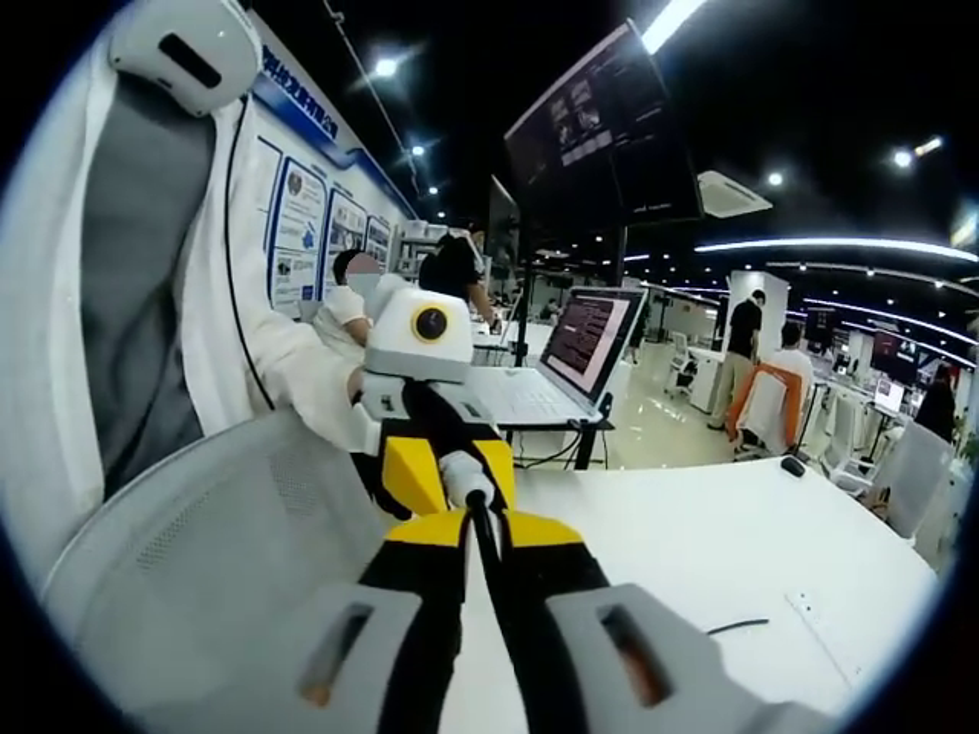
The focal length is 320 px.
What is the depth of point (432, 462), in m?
0.157
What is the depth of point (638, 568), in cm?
37.2
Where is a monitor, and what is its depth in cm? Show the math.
Position in the image: (589, 337)
Edge pixels: (568, 384), (612, 288)
Size in pixels = sqrt((612 - 568)^2 + (384 - 288)^2) = 106 px
True size ≈ 22.3 cm
Depth = focal length * true size / size in pixels = 320 * 22.3 / 106 = 67.3 cm
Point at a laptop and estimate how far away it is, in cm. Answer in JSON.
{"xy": [559, 390], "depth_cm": 69.3}
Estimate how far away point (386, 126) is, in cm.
247.9
